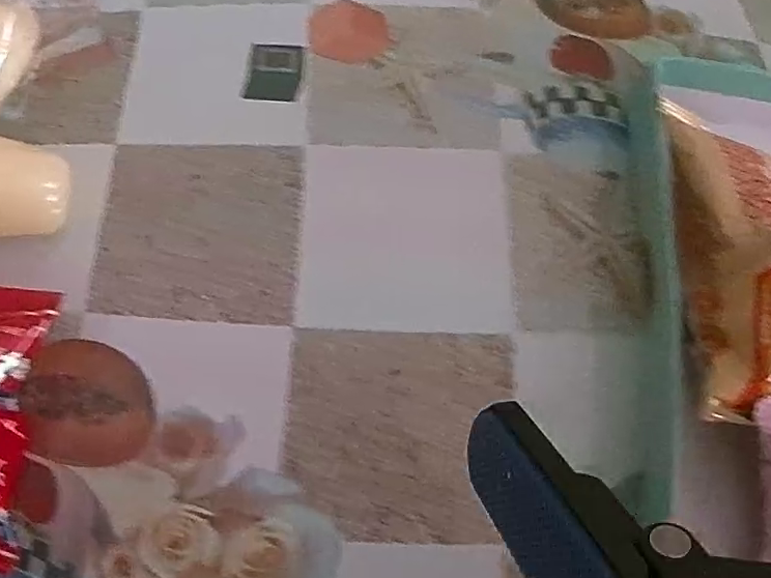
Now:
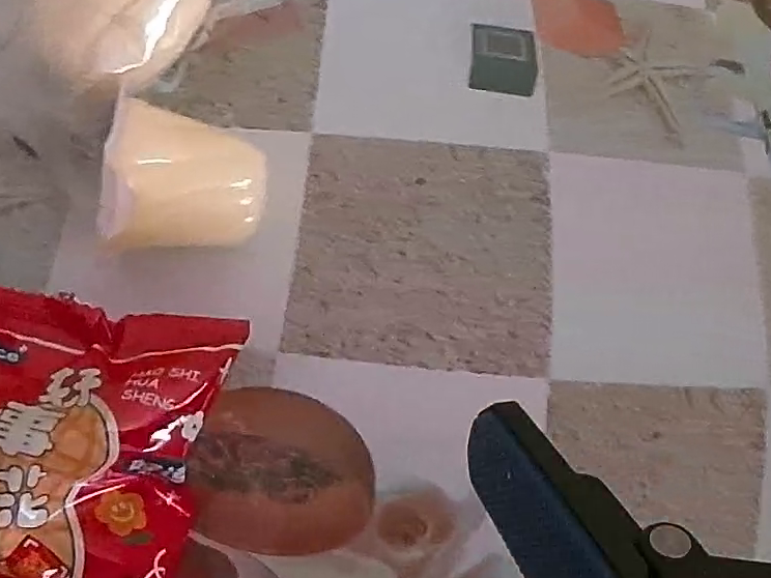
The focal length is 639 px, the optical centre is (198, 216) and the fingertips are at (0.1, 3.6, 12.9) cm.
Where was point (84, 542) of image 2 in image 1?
out of view
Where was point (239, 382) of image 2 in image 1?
[58, 336]
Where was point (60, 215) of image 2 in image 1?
out of view
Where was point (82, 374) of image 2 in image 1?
out of view
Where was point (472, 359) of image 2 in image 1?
[230, 312]
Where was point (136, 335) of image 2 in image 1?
out of view
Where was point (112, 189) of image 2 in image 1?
out of view
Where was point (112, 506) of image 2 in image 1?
out of view
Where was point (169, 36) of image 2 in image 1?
[3, 78]
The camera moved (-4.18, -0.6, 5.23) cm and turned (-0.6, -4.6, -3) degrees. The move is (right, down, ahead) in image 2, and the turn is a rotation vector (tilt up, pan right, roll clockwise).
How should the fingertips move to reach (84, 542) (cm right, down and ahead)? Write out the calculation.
Match in image 1: out of view, so can't triangulate
Depth by eye ≈ 11.6 cm
Right of the camera ≈ -2.3 cm
Down from the camera ≈ 6.6 cm
From the fingertips = (right, down, depth) − fingertips = (-2.3, 6.6, 11.6) − (0.1, 3.6, 12.9) = (-2.4, 3.0, -1.3) cm
Between the fingers? no
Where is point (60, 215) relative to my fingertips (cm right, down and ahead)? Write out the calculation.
Match in image 1: out of view, so can't triangulate
Depth by eye ≈ 18.5 cm
Right of the camera = (x − centre x) × depth ÷ focal length = (60 − 198) × 18.5 ÷ 639 = -4.0 cm
Down from the camera = (y − centre y) × depth ÷ focal length = (215 − 216) × 18.5 ÷ 639 = 0.0 cm
From the fingertips = (right, down, depth) − fingertips = (-4.0, 0.0, 18.5) − (0.1, 3.6, 12.9) = (-4.1, -3.6, 5.6) cm
Between the fingers? no
